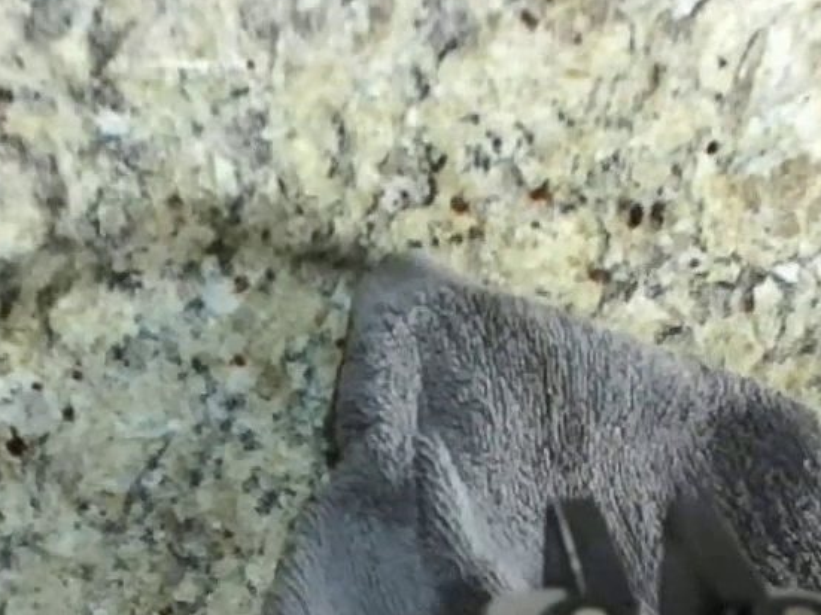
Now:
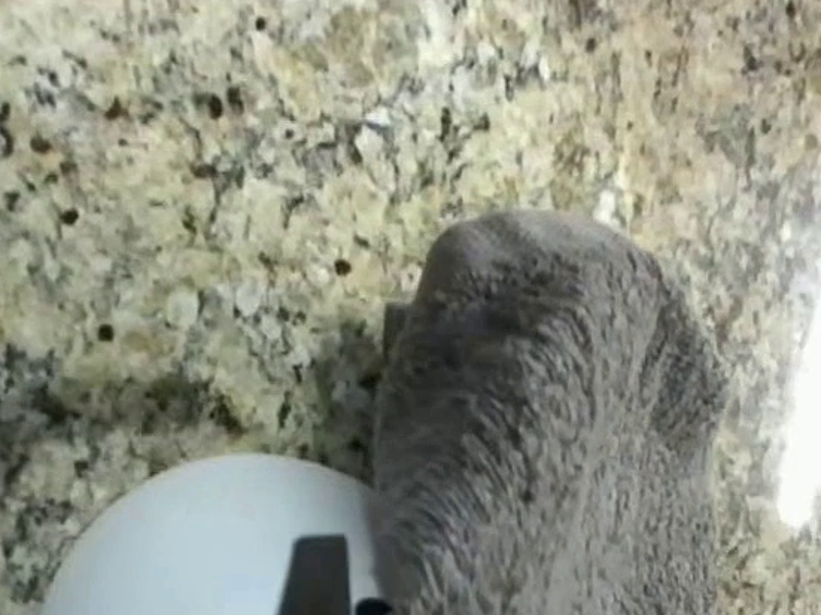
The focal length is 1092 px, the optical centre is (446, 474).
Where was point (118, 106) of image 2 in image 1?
[545, 189]
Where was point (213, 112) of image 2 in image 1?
[632, 221]
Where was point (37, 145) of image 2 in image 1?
[457, 204]
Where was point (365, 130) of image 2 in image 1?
[769, 281]
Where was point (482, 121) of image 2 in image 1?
out of view
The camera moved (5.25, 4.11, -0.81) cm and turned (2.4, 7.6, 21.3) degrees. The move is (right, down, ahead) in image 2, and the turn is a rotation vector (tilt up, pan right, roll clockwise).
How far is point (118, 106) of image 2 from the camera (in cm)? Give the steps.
Same point in image 1: (545, 189)
Lens distortion: small
With the camera's turn undone = (545, 189) rotated by (-2.4, -7.6, -21.3) degrees = (302, 246)
Parallax in x = 302 - 118 = 184 px
Pixels from centre = 302 - 446 = -144 px
Depth = (focal length * move right - pixels from centre * move ahead) / parallax = (1092 * 5.25 - (-144) * (-0.81)) / 184 = (5733 - 116.64) / 184 = 5616.36 / 184 = 30.5 cm
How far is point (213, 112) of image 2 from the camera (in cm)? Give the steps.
Same point in image 1: (632, 221)
Lens distortion: small
With the camera's turn undone = (632, 221) rotated by (-2.4, -7.6, -21.3) degrees = (394, 247)
Parallax in x = 394 - 213 = 181 px
Pixels from centre = 394 - 446 = -52 px
Depth = (focal length * move right - pixels from centre * move ahead) / parallax = (1092 * 5.25 - (-52) * (-0.81)) / 181 = (5733 - 42.12) / 181 = 5690.88 / 181 = 31.4 cm
